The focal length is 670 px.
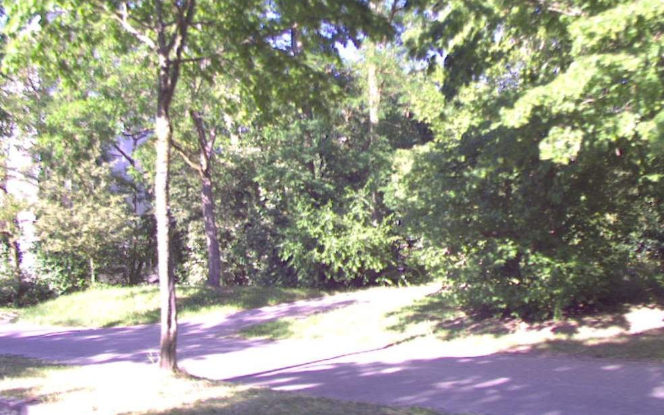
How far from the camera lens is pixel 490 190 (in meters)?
12.7

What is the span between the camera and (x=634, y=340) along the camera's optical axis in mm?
10530

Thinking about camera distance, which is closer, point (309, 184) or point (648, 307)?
point (648, 307)

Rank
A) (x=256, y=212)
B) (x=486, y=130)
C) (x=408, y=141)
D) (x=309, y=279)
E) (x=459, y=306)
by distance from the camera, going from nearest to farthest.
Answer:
(x=486, y=130) → (x=459, y=306) → (x=309, y=279) → (x=256, y=212) → (x=408, y=141)

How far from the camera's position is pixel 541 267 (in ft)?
41.3

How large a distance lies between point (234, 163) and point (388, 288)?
756cm

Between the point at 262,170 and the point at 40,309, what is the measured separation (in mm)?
10132

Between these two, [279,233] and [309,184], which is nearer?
[279,233]

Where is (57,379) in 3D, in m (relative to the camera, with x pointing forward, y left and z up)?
(9.54, 3.96, -2.41)

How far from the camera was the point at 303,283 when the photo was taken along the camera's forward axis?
72.6 feet

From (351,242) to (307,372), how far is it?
1124 centimetres

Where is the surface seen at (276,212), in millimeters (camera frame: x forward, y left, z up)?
(23738, 1962, -200)

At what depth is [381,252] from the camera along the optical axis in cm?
2161

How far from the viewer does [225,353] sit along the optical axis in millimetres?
12161

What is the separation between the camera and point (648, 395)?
23.3 ft

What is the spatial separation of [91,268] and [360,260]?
9.91m

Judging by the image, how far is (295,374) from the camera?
9595 mm

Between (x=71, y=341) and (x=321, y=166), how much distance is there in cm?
1425

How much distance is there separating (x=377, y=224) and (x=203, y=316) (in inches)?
317

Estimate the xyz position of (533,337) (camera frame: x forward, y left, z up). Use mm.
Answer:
(11893, -3629, -2262)

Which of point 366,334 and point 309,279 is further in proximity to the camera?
point 309,279

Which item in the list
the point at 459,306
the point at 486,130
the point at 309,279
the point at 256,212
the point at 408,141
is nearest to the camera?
the point at 486,130

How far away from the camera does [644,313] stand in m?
12.4
